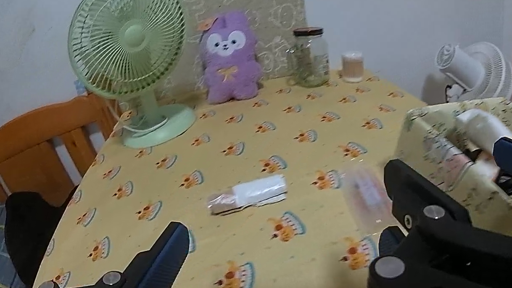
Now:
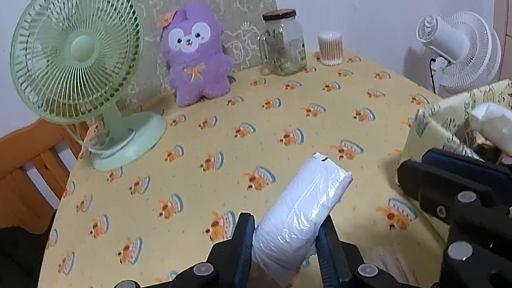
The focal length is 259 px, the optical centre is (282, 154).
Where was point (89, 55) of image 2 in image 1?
[139, 42]
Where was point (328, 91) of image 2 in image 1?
[344, 103]
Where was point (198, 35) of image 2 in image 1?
[234, 41]
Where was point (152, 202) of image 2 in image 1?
[176, 175]
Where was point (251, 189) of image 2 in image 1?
[264, 172]
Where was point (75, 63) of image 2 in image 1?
[126, 47]
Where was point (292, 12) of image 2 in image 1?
[320, 30]
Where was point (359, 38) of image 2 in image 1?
[381, 61]
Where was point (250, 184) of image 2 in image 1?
[264, 168]
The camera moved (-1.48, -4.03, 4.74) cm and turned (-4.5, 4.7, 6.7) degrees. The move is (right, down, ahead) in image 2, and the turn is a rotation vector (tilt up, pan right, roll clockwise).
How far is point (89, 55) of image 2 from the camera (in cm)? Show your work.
Same point in image 1: (139, 42)
Lens distortion: too large to triangulate
Depth by eye ≈ 25.1 cm
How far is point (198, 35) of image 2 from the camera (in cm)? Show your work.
Same point in image 1: (234, 41)
Lens distortion: too large to triangulate
Depth by eye ≈ 47.0 cm
